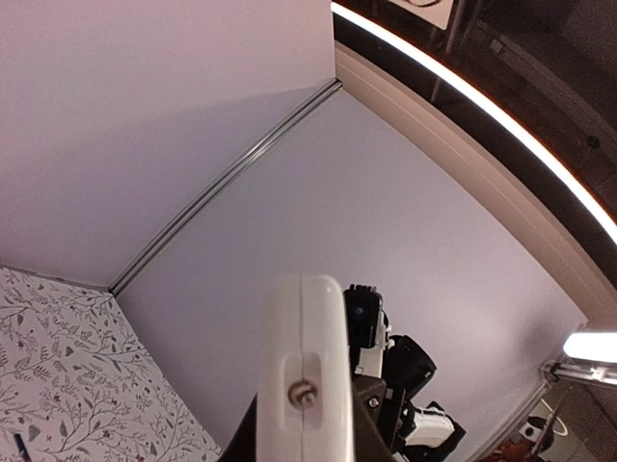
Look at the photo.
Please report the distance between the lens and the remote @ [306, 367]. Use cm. 6.1 cm
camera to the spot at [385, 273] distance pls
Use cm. 80.2 cm
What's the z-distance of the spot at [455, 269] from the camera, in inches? 30.8 in
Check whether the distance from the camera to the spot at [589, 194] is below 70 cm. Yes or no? no
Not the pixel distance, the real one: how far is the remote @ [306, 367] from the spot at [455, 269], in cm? 82.1 cm
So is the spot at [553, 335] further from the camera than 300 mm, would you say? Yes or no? yes
